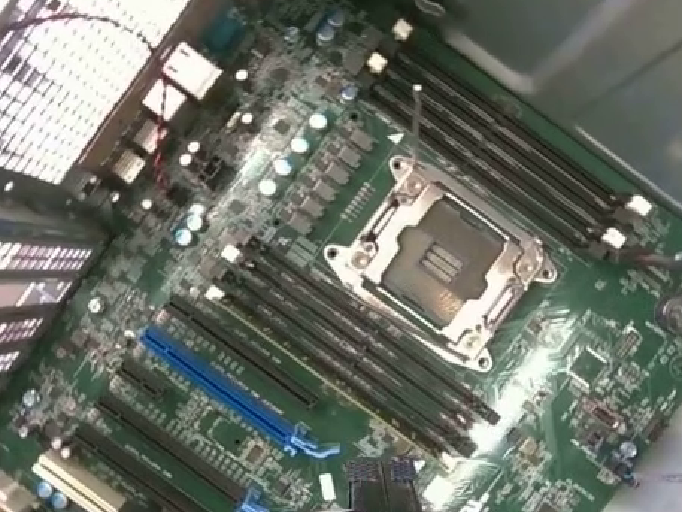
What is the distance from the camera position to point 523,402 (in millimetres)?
300

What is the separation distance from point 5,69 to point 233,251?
0.123m

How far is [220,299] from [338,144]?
0.098 metres

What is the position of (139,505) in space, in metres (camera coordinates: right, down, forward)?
(-0.101, 0.125, 0.289)

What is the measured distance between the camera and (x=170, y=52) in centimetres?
27.7

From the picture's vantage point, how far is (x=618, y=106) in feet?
0.843

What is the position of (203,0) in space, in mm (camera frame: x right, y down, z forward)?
(-64, -118, 276)

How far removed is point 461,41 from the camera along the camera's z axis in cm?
30.1

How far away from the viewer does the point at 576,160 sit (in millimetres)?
303

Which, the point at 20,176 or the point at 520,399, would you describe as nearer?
the point at 20,176

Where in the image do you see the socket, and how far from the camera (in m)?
[442, 261], 0.301 m

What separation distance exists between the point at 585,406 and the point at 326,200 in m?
0.171

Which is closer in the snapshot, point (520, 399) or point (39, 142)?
point (39, 142)

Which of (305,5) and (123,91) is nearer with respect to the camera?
(123,91)

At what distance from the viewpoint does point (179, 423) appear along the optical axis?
0.300 meters

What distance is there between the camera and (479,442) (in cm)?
29.7

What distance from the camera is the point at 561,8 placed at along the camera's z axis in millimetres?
226

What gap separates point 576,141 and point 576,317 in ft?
0.297
